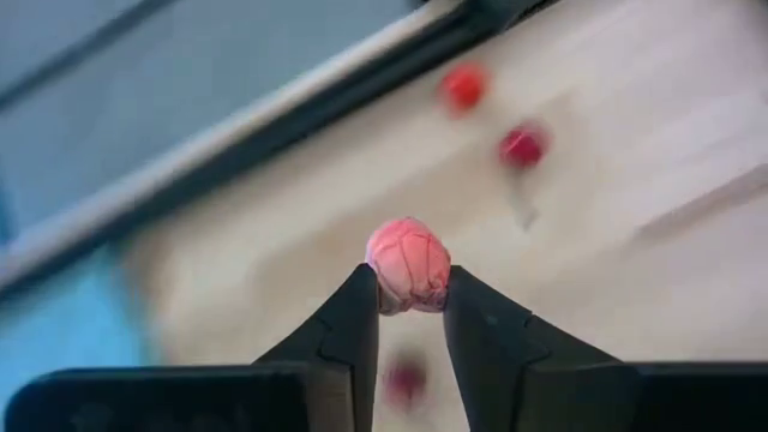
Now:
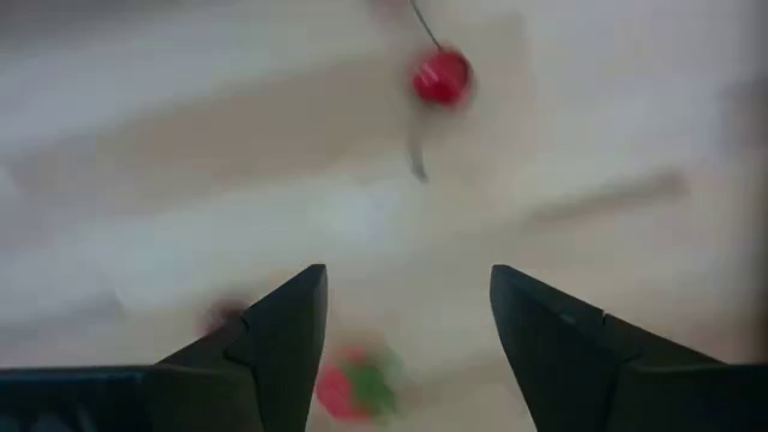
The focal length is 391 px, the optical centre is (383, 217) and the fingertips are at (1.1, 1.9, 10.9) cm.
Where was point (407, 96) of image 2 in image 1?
[502, 166]
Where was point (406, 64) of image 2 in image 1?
[497, 144]
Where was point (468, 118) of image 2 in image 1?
[552, 172]
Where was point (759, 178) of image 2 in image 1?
out of view
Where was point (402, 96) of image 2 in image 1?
[499, 167]
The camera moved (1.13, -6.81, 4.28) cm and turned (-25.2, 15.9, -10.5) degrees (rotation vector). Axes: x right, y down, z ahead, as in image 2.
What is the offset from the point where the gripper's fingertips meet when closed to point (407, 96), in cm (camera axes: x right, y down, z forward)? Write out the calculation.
Match in image 1: (502, 166)
Lens distortion: small
With the camera's turn undone = (502, 166) rotated by (25.2, -15.9, 10.5) degrees = (423, -8)
Parallax in y = -8 − 96 = -104 px
Pixels from centre = -8 − 217 = -225 px
Depth = (focal length × move down − pixels from centre × move ahead) ÷ parallax = (391 × (-6.81) − (-225) × 4.28) ÷ (-104) = (-2662.71 − (-963)) ÷ (-104) = -1699.71 ÷ (-104) = 16.3 cm
Right of the camera = (x − centre x) × depth ÷ focal length = (407 − 383) × 16.3 ÷ 391 = 1.0 cm
Down from the camera = (y − centre y) × depth ÷ focal length = (96 − 217) × 16.3 ÷ 391 = -5.0 cm
From the fingertips = (right, down, depth) − fingertips = (1.0, -5.0, 16.3) − (1.1, 1.9, 10.9) = (-0.1, -6.9, 5.4) cm
Between the fingers? no
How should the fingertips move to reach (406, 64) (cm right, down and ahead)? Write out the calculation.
Match in image 1: (497, 144)
Lens distortion: small
With the camera's turn undone = (497, 144) rotated by (25.2, -15.9, 10.5) degrees = (425, -38)
Parallax in y = -38 − 64 = -102 px
Pixels from centre = -38 − 217 = -255 px
Depth = (focal length × move down − pixels from centre × move ahead) ÷ parallax = (391 × (-6.81) − (-255) × 4.28) ÷ (-102) = (-2662.71 − (-1091.4)) ÷ (-102) = -1571.31 ÷ (-102) = 15.4 cm
Right of the camera = (x − centre x) × depth ÷ focal length = (406 − 383) × 15.4 ÷ 391 = 0.9 cm
Down from the camera = (y − centre y) × depth ÷ focal length = (64 − 217) × 15.4 ÷ 391 = -6.0 cm
From the fingertips = (right, down, depth) − fingertips = (0.9, -6.0, 15.4) − (1.1, 1.9, 10.9) = (-0.2, -7.9, 4.5) cm
Between the fingers? no
